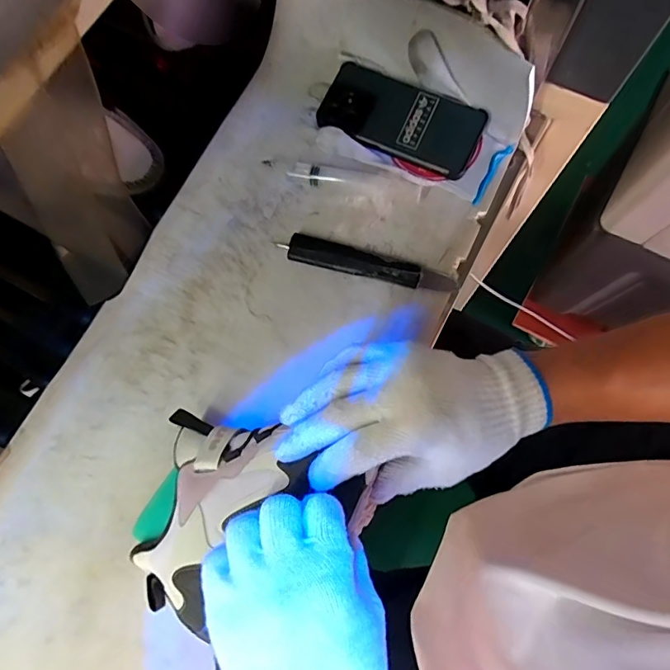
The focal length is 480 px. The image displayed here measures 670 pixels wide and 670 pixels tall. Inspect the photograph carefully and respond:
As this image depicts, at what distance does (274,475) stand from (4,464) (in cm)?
26.9

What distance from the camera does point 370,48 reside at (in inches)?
19.93

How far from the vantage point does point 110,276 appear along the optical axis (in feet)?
1.504

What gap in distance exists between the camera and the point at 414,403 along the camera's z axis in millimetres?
303

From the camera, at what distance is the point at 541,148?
0.560 m

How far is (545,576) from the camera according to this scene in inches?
12.29

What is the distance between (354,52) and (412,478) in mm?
442

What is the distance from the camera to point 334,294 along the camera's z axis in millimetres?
468

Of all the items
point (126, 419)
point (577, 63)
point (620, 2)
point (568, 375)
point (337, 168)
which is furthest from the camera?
point (577, 63)

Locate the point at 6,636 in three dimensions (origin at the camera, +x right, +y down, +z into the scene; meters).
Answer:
(-0.273, 0.251, 0.396)

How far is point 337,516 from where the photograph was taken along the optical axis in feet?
0.937

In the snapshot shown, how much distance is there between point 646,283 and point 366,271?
0.635 metres

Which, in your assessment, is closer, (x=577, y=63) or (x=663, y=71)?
(x=577, y=63)

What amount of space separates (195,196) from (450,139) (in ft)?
1.134

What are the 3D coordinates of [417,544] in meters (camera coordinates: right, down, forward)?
(0.110, 0.278, 0.630)

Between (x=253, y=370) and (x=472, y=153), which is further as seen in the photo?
(x=472, y=153)

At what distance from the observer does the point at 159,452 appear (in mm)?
432

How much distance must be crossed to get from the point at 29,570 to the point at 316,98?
531 millimetres

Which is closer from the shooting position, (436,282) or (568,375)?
(568,375)

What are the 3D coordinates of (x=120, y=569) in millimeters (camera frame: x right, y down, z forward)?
(-184, 201, 408)

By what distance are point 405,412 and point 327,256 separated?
0.211m

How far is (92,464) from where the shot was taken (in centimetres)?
43.1

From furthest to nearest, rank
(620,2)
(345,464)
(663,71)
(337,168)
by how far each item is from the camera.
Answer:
(663,71)
(620,2)
(337,168)
(345,464)
